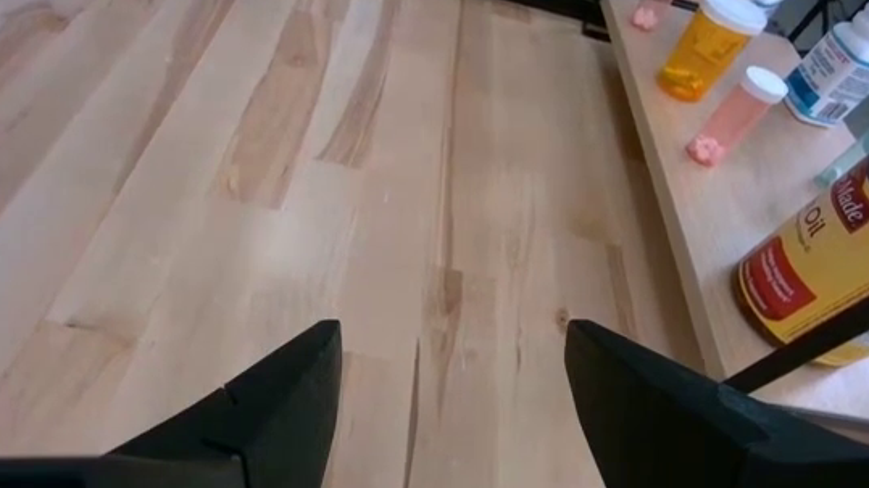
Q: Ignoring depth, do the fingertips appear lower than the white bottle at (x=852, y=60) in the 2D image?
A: Yes.
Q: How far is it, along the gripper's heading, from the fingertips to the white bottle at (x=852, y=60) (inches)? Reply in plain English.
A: The white bottle at (x=852, y=60) lies ahead of the gripper tips, along the gripper axis, by 12.1 inches.
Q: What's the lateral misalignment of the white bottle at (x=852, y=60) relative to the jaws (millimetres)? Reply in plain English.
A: The lateral shift required before the jaws line up with the white bottle at (x=852, y=60) is 301 millimetres right.
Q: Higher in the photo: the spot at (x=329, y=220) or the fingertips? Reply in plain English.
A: The spot at (x=329, y=220) is higher in the photo.
